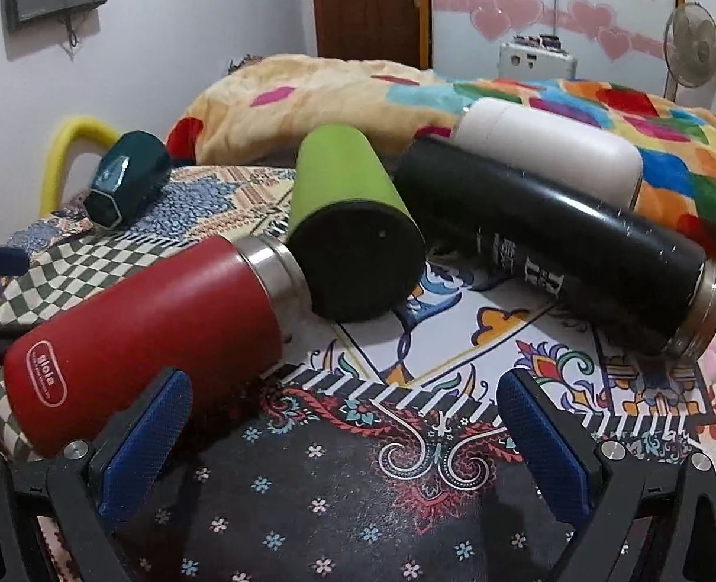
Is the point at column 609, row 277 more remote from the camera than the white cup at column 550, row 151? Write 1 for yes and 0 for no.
0
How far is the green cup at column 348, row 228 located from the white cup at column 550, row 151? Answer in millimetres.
149 mm
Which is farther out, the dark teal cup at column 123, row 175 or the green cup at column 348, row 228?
the dark teal cup
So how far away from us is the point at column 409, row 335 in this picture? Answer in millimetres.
174 mm
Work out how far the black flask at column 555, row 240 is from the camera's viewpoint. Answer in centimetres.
15.9 cm
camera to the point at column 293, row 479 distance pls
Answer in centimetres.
11.9 cm
